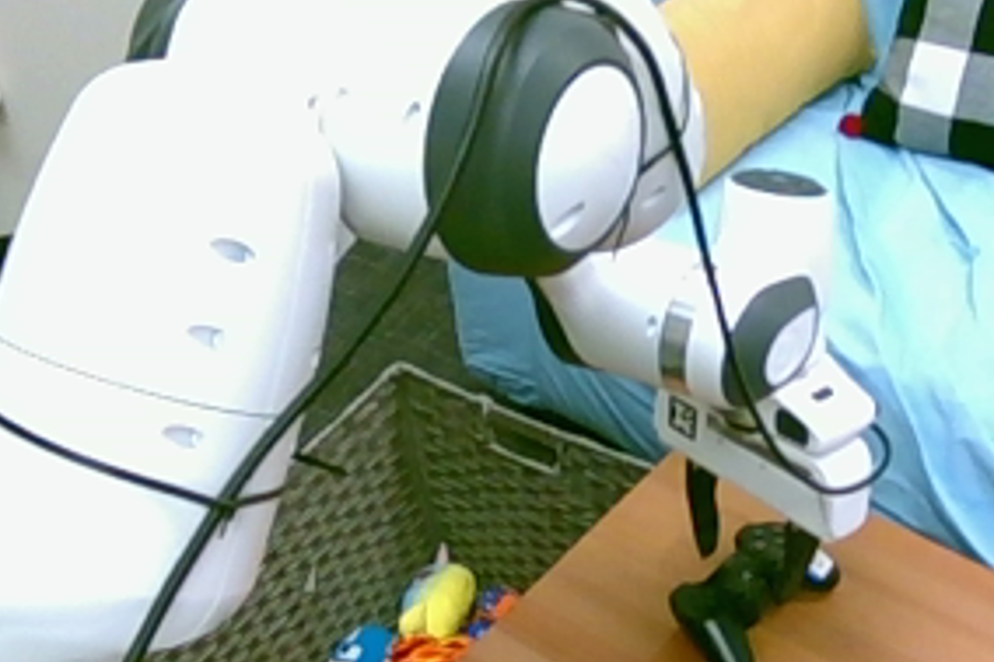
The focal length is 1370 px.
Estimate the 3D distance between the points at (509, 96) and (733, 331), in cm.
40.1
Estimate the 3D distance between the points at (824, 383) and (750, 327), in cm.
14.6
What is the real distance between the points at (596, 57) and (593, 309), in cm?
41.1
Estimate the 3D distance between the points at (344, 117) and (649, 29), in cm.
16.7
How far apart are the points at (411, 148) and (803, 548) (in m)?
0.62
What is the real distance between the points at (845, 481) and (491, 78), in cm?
56.0
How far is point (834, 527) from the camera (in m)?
1.01
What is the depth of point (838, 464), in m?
0.98
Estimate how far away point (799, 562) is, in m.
1.07
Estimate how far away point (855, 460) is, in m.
0.99
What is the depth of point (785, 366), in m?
0.90
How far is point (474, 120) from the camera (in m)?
0.48
